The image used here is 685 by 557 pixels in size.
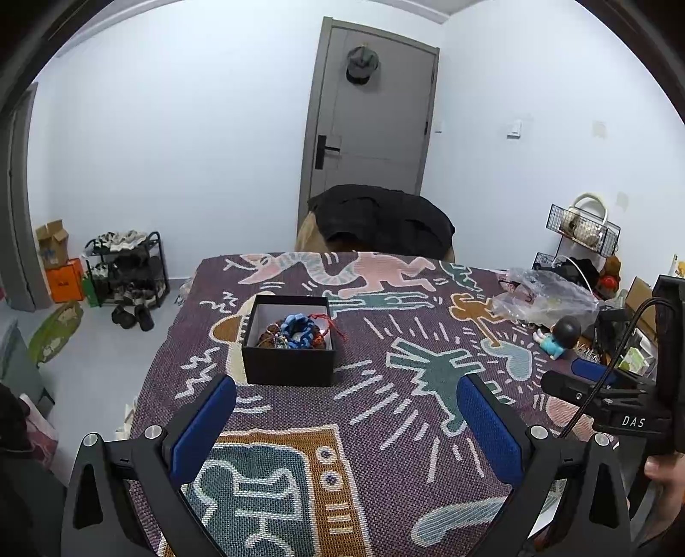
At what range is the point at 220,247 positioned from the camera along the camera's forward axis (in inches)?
66.72

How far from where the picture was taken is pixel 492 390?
0.319 metres

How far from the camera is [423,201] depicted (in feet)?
2.776

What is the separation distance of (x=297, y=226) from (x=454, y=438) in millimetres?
1712

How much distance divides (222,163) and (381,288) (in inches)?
58.58

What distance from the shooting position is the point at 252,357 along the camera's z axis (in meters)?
0.270

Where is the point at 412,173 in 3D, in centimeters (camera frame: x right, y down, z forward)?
(49.7, -92.0, 174.9)

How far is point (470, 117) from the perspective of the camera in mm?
1159

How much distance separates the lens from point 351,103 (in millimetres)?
1387

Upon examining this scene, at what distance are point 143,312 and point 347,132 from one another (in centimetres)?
178.2

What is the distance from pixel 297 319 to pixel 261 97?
5.414 feet

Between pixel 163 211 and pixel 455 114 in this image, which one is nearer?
pixel 455 114

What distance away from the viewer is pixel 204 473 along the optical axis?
0.180 metres

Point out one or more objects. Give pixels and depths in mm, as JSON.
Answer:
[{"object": "jewelry", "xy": [296, 330], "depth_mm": 343}, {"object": "black box", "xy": [289, 366], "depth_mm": 282}, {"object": "patterned table cover", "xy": [385, 428], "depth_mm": 262}]

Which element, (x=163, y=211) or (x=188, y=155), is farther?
(x=163, y=211)

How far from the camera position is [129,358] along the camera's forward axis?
3.620 feet

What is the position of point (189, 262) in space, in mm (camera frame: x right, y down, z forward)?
(-1135, -261, 1679)

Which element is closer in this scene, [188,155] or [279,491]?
[279,491]
